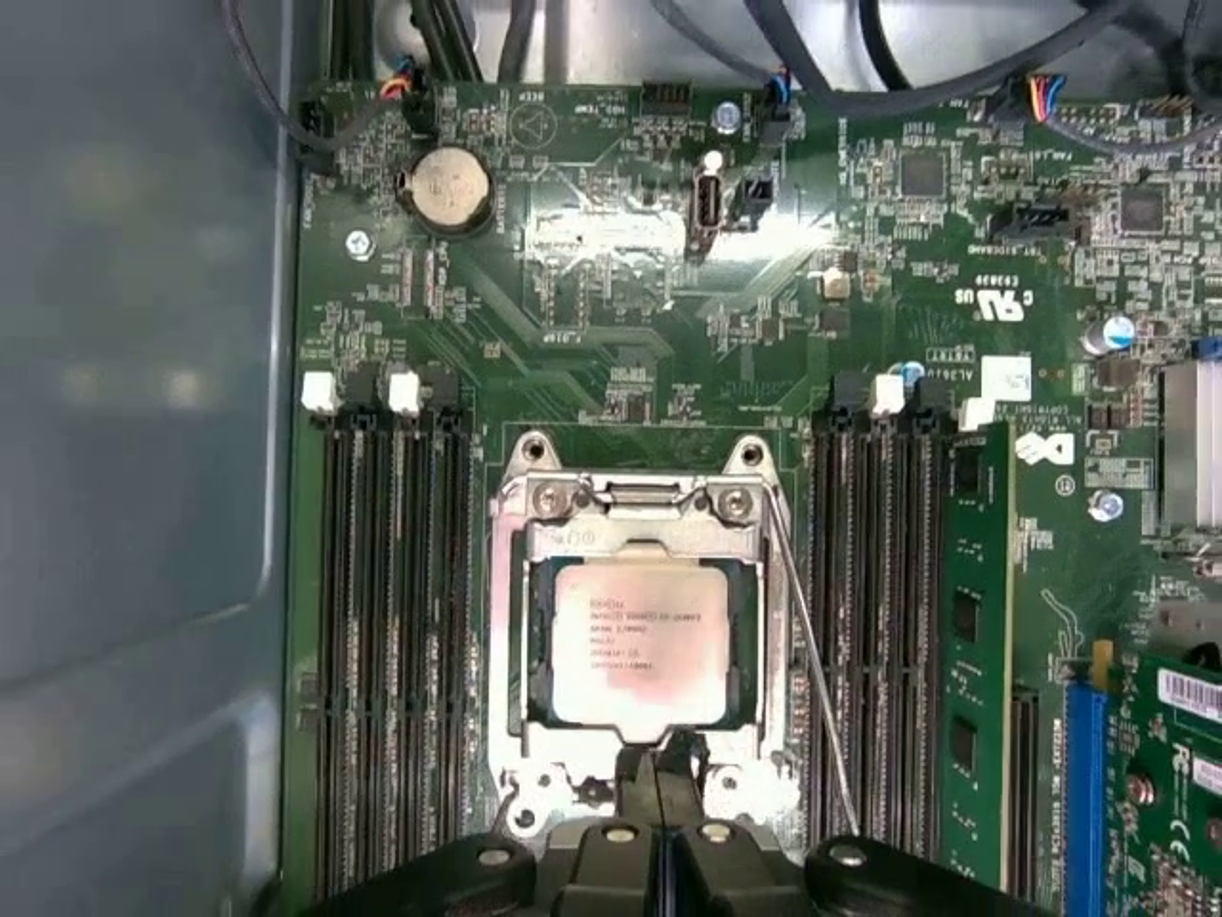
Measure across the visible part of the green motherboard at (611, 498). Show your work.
True span ≈ 22.6 cm
Edges: (293, 498), (1166, 500)
Span in pixels = √((1166 − 293)² + (500 − 498)²) = 873 px
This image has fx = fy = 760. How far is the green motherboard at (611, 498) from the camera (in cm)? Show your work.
Depth = focal length × true span / span in pixels = 760 × 22.6 / 873 = 19.7 cm
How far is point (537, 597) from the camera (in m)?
0.192
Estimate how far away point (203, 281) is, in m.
0.157
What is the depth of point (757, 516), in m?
0.191
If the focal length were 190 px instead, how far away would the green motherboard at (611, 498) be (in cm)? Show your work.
Depth = focal length × true span / span in pixels = 190 × 22.6 / 873 = 4.9 cm
